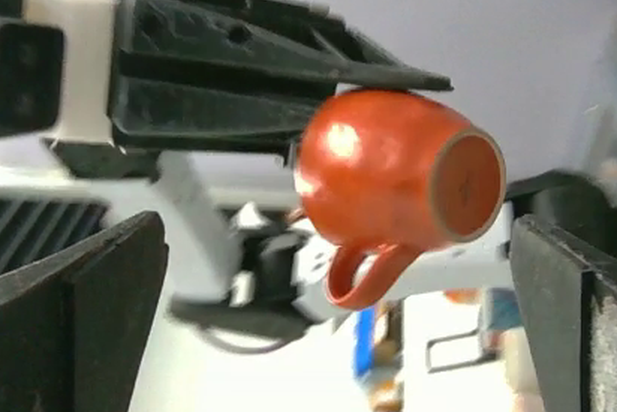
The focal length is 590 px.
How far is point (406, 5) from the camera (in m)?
0.666
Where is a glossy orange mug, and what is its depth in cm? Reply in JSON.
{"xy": [399, 179], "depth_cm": 18.5}
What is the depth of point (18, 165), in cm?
89.1
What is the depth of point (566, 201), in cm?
43.7
